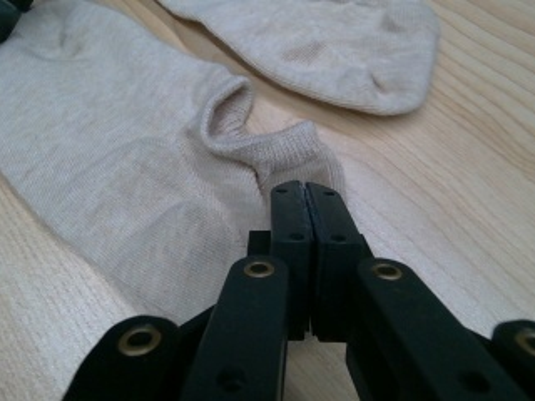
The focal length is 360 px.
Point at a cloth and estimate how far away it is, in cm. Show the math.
Location: (101, 117)
Opposite edges: (37, 213), (205, 62)
Apparent size = √((205 - 37)² + (213 - 62)²) = 226 px
Actual size ≈ 8.0 cm
Depth = focal length × actual size / apparent size = 360 × 8.0 / 226 = 12.7 cm
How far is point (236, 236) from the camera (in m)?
0.10
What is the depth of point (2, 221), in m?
0.12
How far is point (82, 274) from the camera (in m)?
0.11
